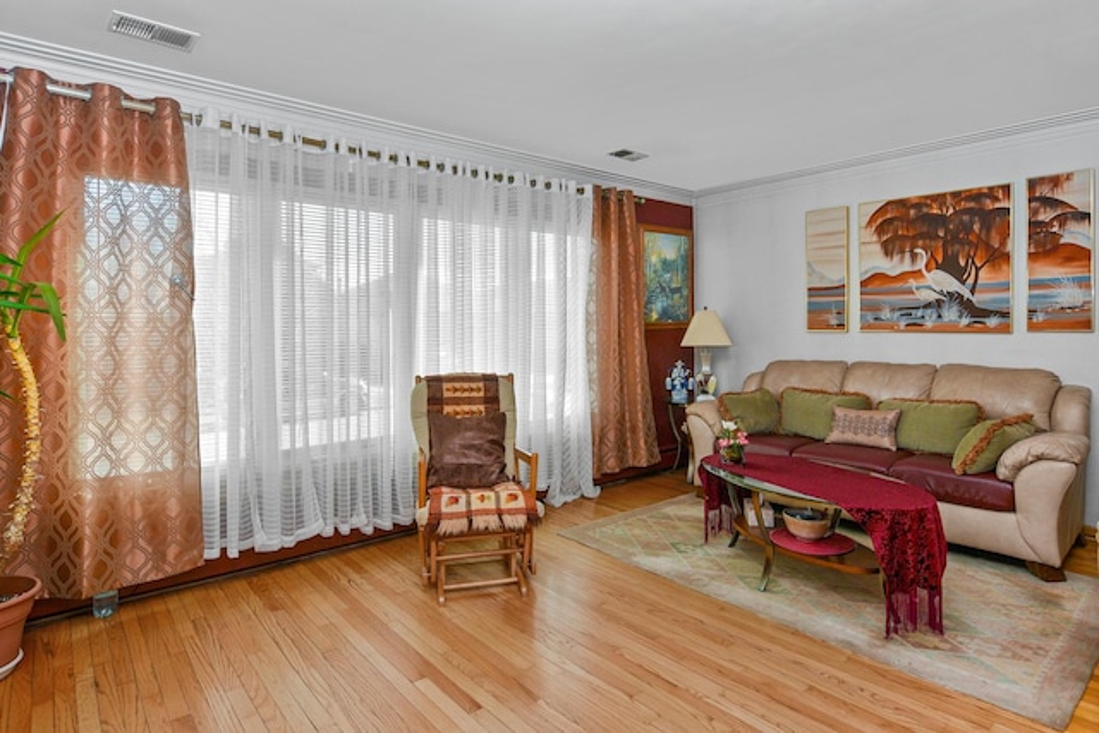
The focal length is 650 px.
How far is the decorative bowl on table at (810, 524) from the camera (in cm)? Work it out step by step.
Endpoints: (784, 524), (831, 524)
True size ~ 24.8 cm
Size in pixels = 831 - 784 = 47 px
Distance from the camera = focal length * true size / size in pixels = 650 * 24.8 / 47 = 343.0 cm
